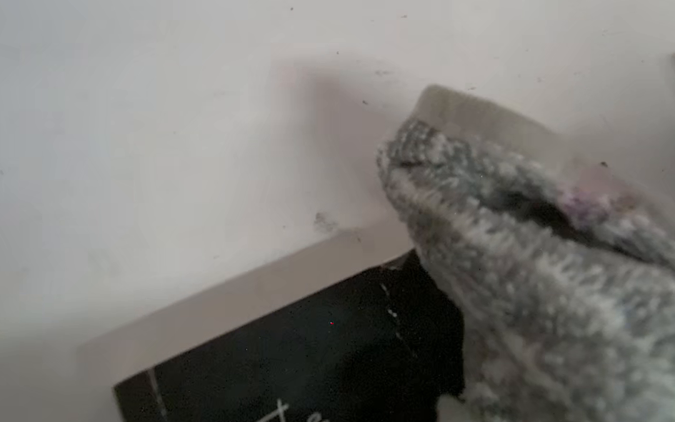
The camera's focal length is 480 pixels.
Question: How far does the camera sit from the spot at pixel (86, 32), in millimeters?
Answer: It's about 119 millimeters away.

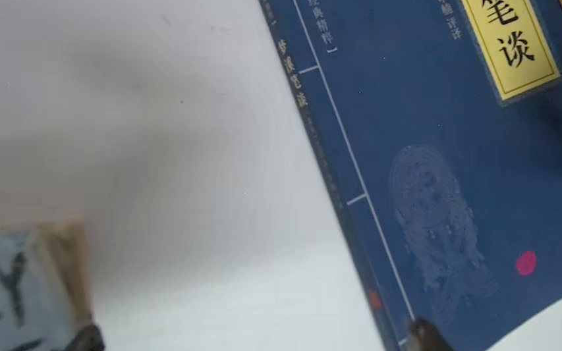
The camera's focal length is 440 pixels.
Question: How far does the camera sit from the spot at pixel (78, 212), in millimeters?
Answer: It's about 142 millimeters away.

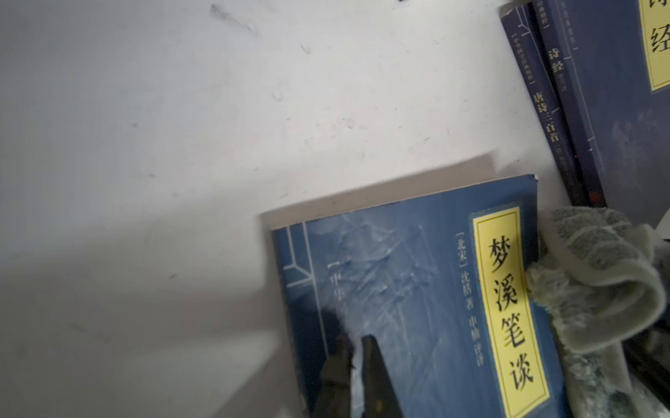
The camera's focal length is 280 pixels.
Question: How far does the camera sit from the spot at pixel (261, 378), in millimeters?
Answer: It's about 106 millimeters away.

